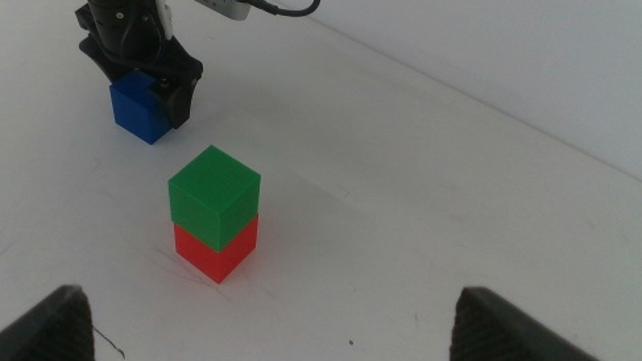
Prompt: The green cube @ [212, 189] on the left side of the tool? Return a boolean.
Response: true

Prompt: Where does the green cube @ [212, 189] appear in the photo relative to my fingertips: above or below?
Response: above

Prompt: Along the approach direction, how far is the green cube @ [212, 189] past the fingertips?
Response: roughly 311 mm

